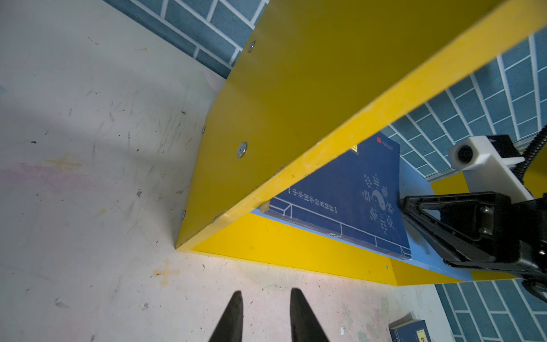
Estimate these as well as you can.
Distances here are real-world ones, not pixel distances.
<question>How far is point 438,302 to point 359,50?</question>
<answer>about 82.0 centimeters</answer>
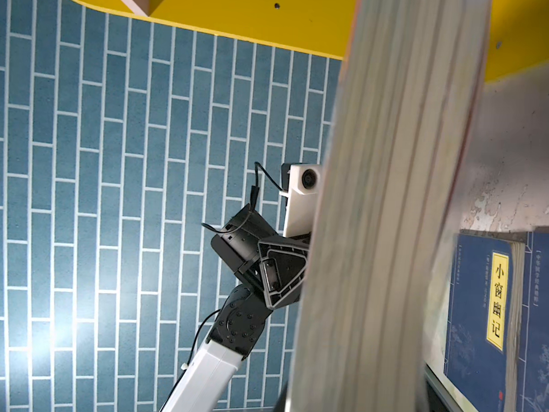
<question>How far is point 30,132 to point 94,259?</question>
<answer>about 25.9 centimeters</answer>
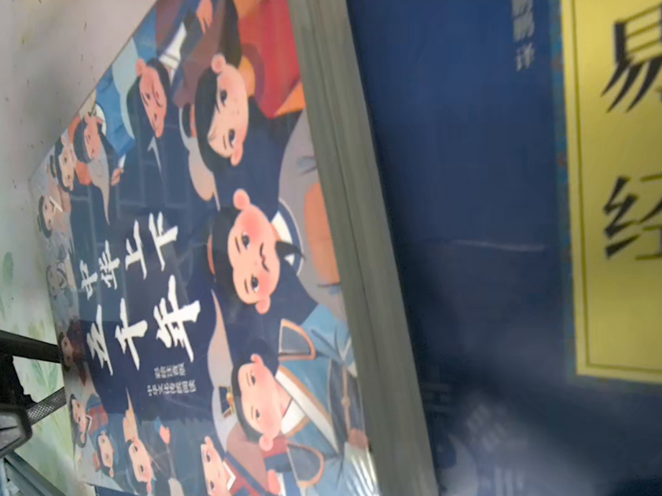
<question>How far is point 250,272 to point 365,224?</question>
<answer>about 3.9 centimeters</answer>
